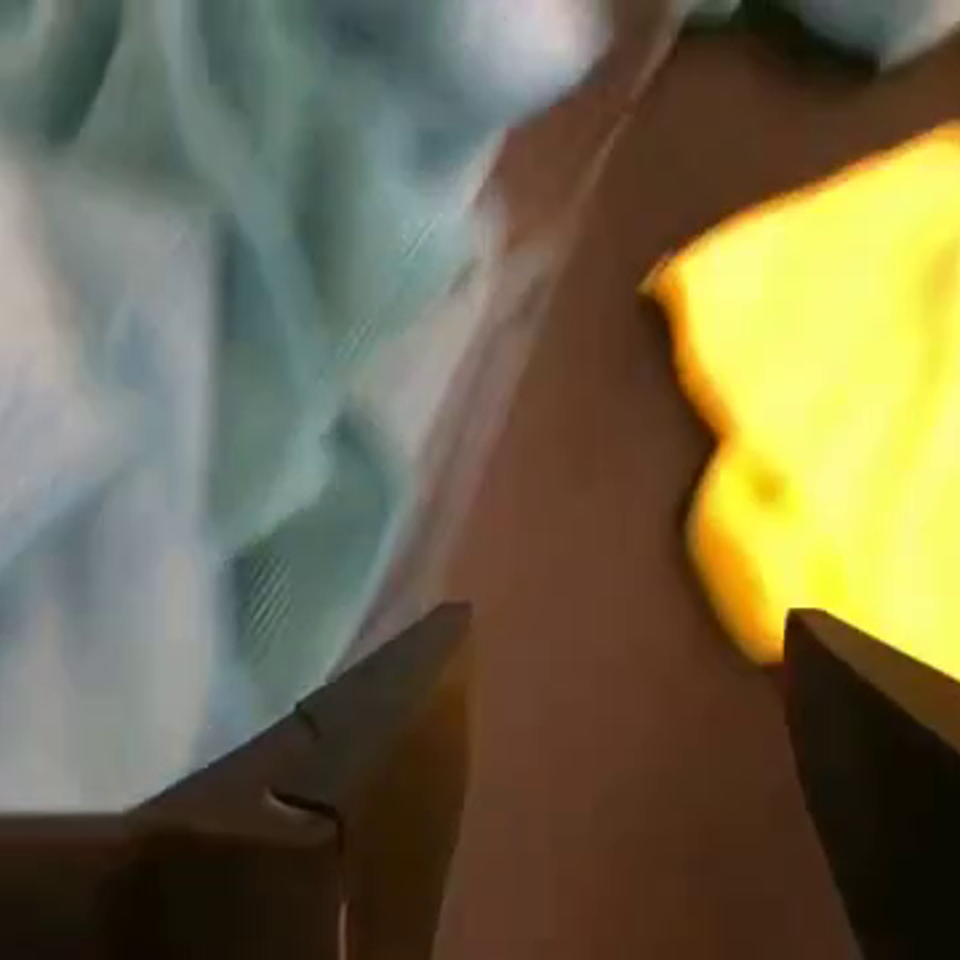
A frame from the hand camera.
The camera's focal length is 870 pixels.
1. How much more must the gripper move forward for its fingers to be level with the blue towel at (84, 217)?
2.1 inches
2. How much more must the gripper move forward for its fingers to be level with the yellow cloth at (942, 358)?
8.0 inches
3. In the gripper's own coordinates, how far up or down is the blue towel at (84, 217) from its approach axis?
Up 1.9 inches
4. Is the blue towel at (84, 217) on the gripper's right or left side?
Left
